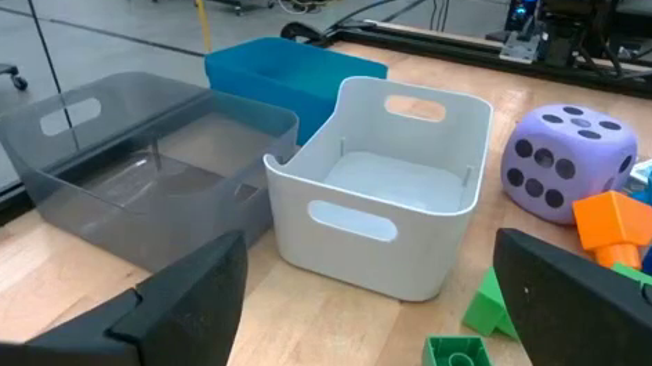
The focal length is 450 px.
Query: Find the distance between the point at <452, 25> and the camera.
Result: Around 328.0 cm.
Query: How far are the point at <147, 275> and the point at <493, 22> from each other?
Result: Around 358.2 cm.
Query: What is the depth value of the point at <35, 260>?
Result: That's 32.3 cm.
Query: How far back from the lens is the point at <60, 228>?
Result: The camera is 35.1 cm from the point at <60, 228>.
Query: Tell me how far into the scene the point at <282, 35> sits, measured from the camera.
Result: I'd say 76.9 cm.
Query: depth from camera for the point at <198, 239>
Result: It's 28.7 cm away.
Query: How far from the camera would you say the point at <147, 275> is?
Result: 31.8 cm from the camera.
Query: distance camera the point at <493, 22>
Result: Looks like 335.0 cm.
